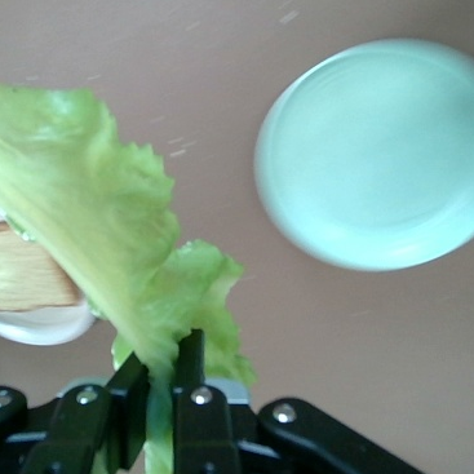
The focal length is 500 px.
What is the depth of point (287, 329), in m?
0.53
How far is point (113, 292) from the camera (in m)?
0.13
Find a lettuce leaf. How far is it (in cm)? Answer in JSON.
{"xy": [65, 207], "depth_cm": 12.5}
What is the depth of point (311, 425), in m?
0.10
